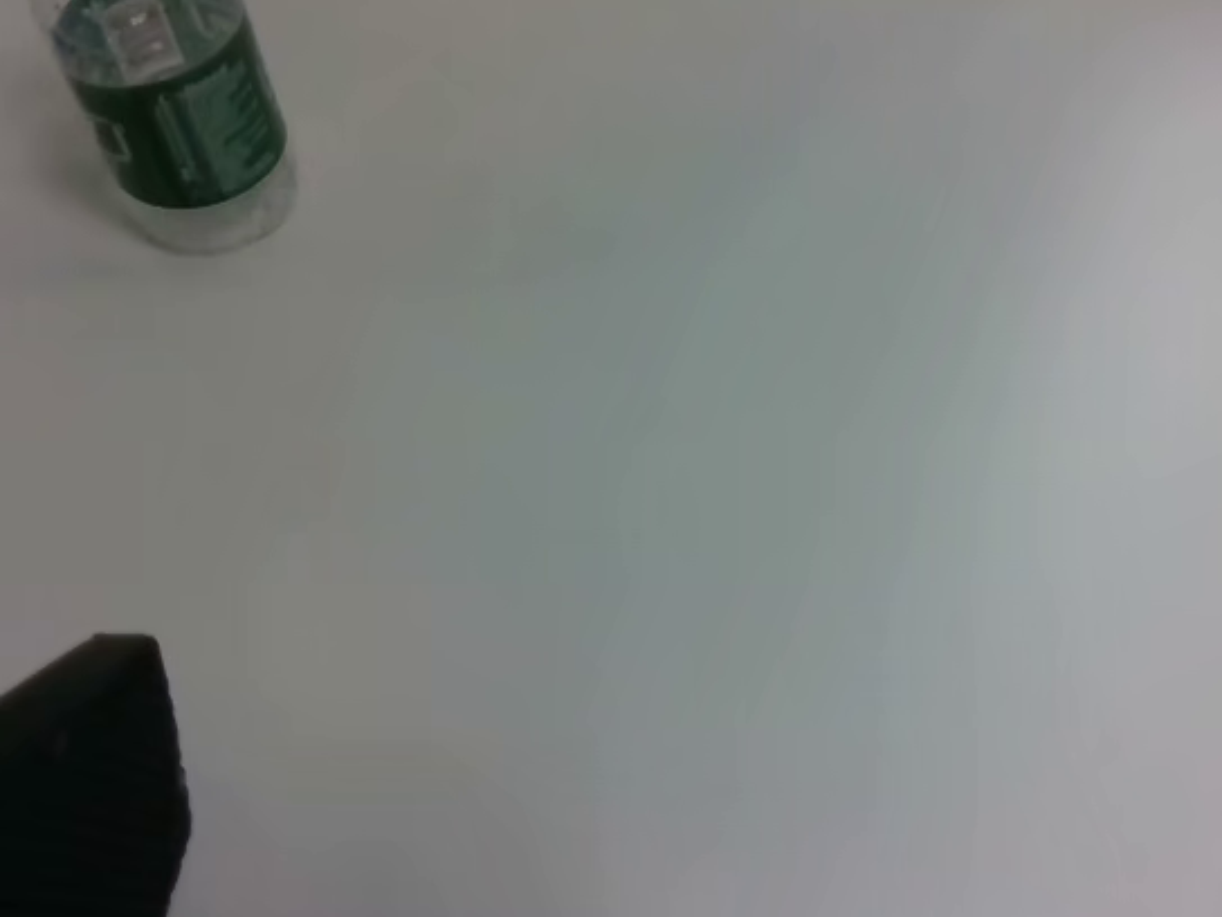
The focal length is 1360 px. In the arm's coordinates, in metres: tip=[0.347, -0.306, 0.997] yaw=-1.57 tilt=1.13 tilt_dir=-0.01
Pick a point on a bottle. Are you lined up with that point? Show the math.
Bottle: at (169, 82)
Going straight down, the gripper lands: below the picture
Gap right in the picture ≈ -0.145 m
Gap up in the picture ≈ 0.265 m
Picture right, in the arm's axes = (cos(yaw), sin(yaw)) = (cos(-1.57), sin(-1.57)) = (0.001, -1.000)
Picture up, in the arm's axes = (-sin(yaw), cos(yaw)) = (1.000, 0.001)
Move = gap right · picture right + gap up · picture up = -0.145 · (0.001, -1.000) + 0.265 · (1.000, 0.001) = (0.265, 0.145) m
Goal = tip + move = (0.347, -0.306) + (0.265, 0.145) = (0.612, -0.161) m
Length of the move = √(0.265² + 0.145²) = 0.302 m
Lined up (within 0.02 m)? 0.302 ≥ 0.02, so no
